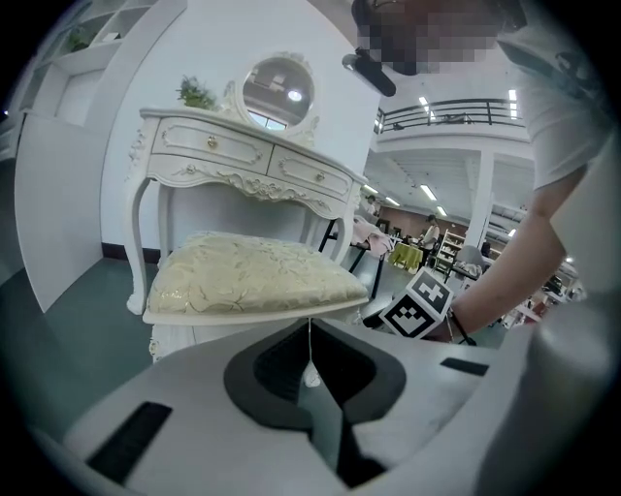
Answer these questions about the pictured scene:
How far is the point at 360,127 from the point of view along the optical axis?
3.335 ft

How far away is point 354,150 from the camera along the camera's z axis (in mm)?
1073

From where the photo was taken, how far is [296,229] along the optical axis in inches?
44.03

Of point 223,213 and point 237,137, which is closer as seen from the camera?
point 237,137

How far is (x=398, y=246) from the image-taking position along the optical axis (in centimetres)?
295.6

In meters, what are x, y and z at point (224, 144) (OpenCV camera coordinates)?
(-0.273, -0.335, 0.373)

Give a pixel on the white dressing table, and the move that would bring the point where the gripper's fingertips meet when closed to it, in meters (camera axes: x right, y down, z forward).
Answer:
[242, 156], offset (-0.235, -0.365, 0.310)

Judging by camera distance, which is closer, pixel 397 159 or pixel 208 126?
pixel 208 126

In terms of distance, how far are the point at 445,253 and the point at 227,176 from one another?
7.49 metres

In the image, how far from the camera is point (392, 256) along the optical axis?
3.05m

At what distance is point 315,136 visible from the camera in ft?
2.81

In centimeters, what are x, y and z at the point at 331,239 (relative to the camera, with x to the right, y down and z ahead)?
(16.1, -6.8, 108.9)

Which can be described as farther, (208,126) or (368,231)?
(368,231)

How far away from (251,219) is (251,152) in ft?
1.77

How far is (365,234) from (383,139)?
3336 millimetres

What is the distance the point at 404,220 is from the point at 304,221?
5932 mm

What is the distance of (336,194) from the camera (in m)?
0.62

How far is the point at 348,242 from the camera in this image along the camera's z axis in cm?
77.1

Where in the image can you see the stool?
[248,275]
